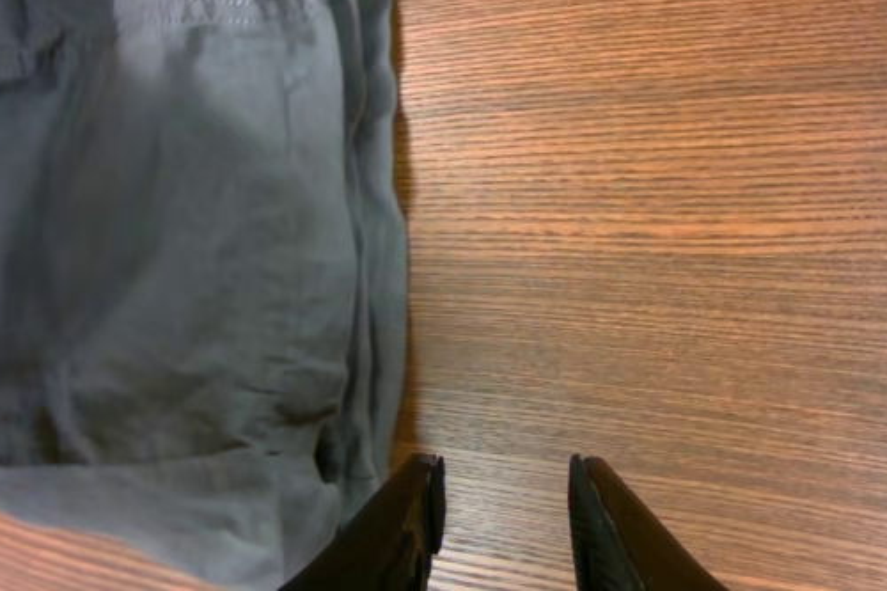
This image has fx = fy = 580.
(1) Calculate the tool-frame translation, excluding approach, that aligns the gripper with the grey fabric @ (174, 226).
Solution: It's 15.5 cm left and 2.1 cm down in the gripper's frame.
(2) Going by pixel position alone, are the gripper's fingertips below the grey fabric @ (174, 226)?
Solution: Yes.
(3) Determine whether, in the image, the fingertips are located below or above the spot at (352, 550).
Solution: The fingertips appear above the spot at (352, 550) in the image.
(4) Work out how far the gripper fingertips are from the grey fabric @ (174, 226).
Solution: Distance is 23.6 cm.
